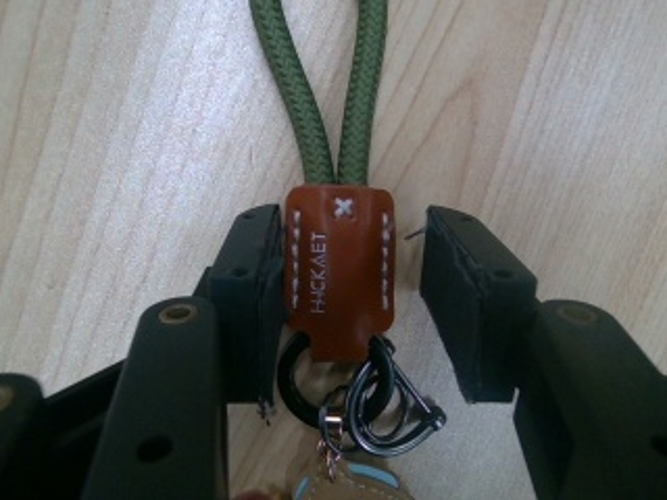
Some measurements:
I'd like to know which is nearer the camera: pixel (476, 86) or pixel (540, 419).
Pixel (540, 419)

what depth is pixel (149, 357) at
~63 millimeters

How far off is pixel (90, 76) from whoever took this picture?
~105 millimeters

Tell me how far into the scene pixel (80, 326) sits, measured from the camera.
~108 millimeters

